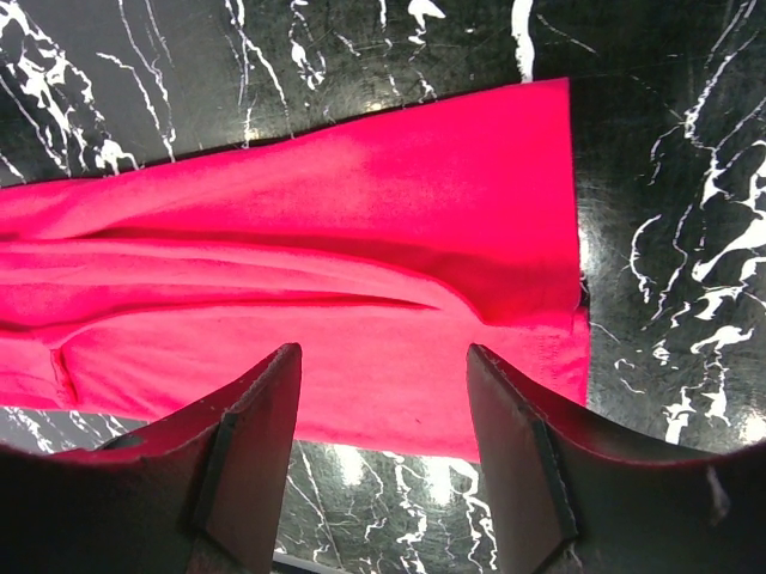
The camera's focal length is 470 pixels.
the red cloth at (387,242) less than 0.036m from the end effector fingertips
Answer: No.
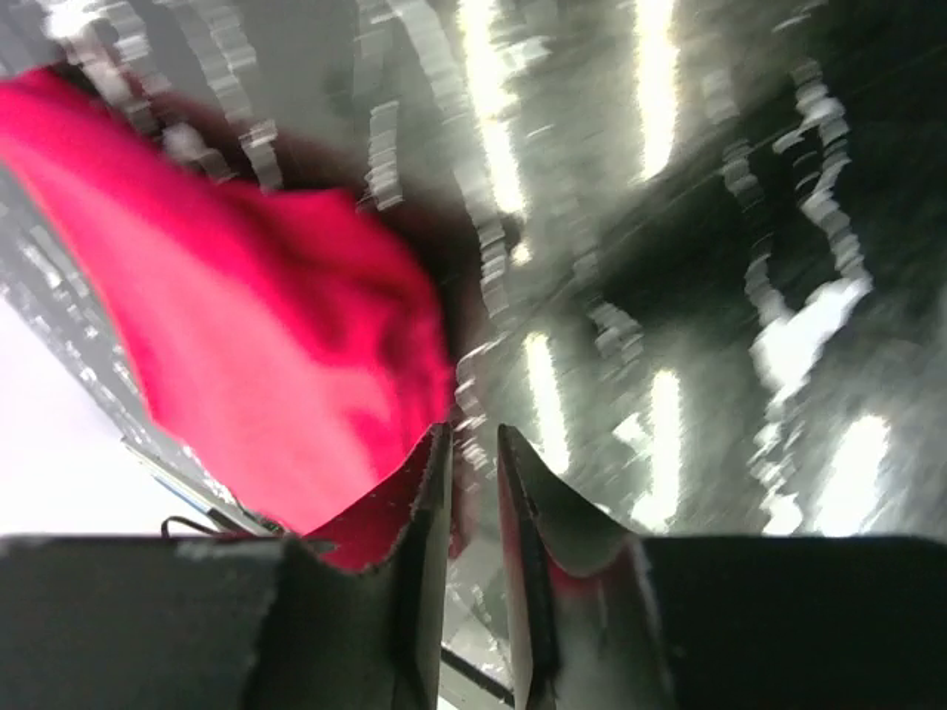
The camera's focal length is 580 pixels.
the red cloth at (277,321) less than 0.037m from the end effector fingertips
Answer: No.
